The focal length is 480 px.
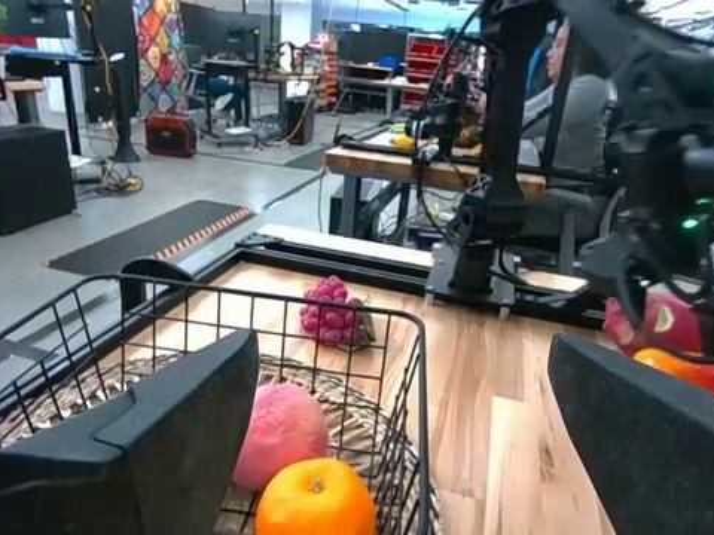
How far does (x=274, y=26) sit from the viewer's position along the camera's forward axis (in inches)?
201.52

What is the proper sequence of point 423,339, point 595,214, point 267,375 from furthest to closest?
point 595,214
point 267,375
point 423,339

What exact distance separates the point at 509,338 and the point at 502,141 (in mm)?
252

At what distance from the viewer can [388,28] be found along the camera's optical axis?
199.51 inches

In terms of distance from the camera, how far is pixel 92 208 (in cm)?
342.1

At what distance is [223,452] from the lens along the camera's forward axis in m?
0.09

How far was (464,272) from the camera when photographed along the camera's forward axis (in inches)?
26.93

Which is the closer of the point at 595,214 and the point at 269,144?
the point at 595,214

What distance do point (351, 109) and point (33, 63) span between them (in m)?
3.03

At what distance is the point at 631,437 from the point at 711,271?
389 mm

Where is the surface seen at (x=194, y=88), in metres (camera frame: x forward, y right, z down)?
(5.343, -1.787, -1.971)

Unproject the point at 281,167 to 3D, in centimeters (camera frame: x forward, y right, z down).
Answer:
(481.7, -74.1, -99.6)

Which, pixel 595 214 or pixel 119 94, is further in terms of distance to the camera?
pixel 119 94

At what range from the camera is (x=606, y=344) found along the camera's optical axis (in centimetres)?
61.4

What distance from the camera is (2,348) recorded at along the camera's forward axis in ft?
6.29

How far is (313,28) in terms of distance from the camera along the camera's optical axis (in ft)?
16.97

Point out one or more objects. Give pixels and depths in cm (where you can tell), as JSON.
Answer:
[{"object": "black box", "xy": [14, 176], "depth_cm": 288.9}, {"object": "colourful patterned panel", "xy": [162, 60]}]

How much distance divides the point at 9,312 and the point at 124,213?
1.35m
